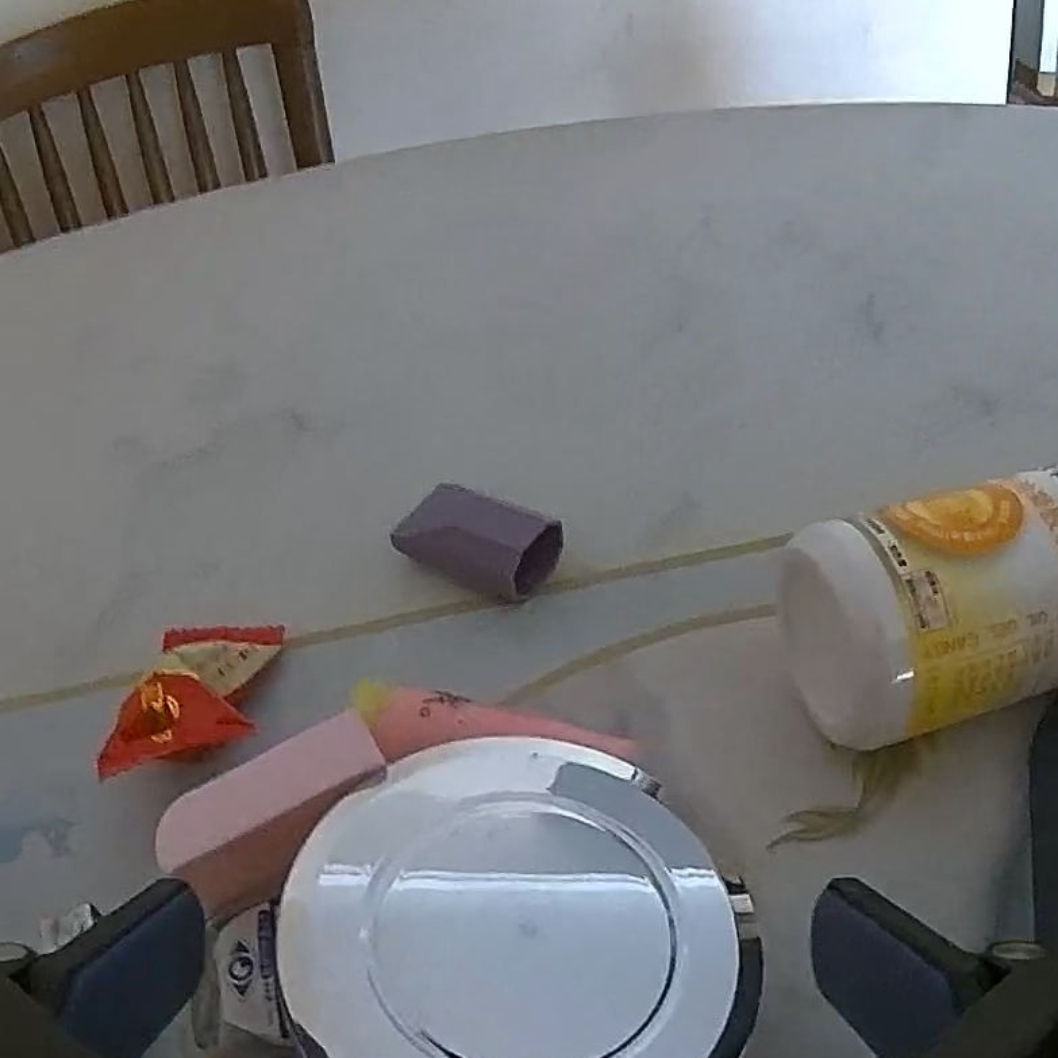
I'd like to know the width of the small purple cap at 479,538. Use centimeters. 2.3
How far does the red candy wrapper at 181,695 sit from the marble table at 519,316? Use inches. 7.1
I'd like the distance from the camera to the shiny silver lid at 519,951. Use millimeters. 144
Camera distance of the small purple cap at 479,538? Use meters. 0.233
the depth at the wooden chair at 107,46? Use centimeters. 81.4
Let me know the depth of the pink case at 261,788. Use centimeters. 16.1
